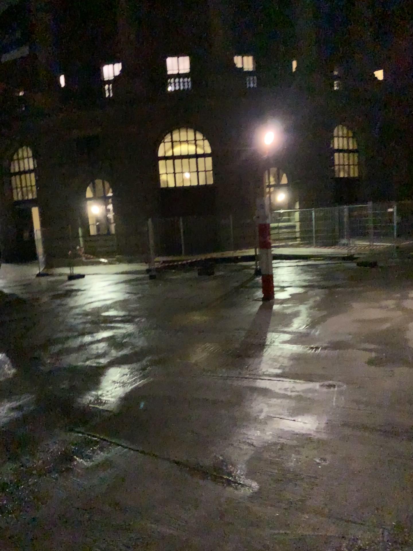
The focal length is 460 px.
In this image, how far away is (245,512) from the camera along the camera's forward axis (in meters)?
2.29

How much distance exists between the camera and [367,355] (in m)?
4.74

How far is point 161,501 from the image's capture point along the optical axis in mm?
2420

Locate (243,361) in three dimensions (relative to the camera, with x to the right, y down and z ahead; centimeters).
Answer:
(40, 98, 487)

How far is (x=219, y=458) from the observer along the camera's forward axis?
2.83 meters

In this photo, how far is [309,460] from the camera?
2.74 metres

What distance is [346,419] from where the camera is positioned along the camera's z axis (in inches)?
130

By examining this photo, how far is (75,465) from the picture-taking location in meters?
2.85

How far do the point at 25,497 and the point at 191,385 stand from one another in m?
1.91

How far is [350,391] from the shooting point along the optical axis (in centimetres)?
382

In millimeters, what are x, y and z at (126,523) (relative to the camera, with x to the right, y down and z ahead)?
(-387, 1246, 2256)

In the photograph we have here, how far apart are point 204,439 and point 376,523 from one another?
4.10 feet

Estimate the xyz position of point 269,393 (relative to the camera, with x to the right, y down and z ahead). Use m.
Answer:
(0.54, 1.05, 3.89)

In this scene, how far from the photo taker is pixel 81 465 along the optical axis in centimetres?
284
